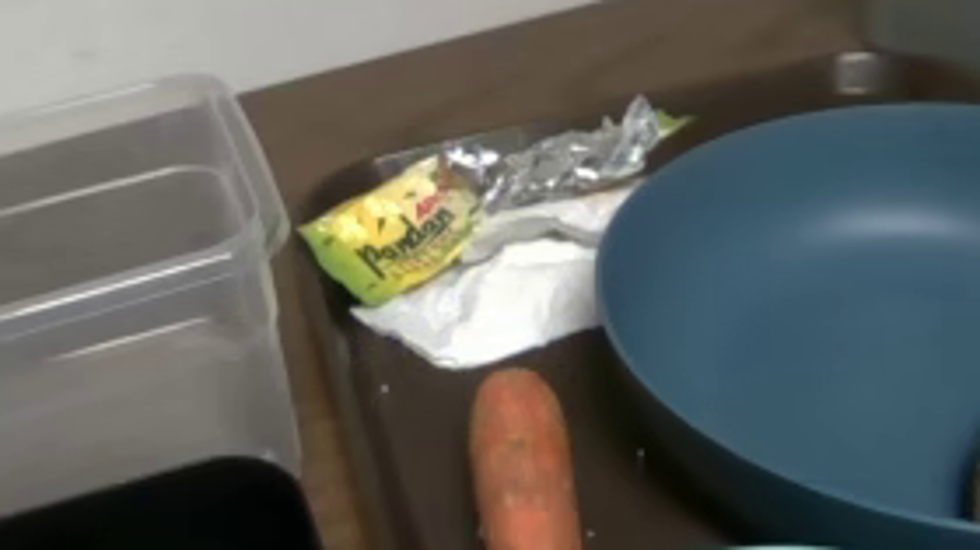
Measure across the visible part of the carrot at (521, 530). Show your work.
Real span: about 2.4 cm
Edges: (485, 536), (578, 522)
Apparent span = sqrt((578 - 485)^2 + (536 - 522)^2) = 94 px
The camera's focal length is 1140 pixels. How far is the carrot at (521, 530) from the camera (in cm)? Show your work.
Distance from the camera = focal length * real span / apparent span = 1140 * 2.4 / 94 = 29.1 cm
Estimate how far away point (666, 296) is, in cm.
36.2
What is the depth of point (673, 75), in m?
0.57
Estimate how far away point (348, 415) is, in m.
0.38
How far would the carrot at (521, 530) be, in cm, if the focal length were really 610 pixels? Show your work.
Distance from the camera = focal length * real span / apparent span = 610 * 2.4 / 94 = 15.6 cm
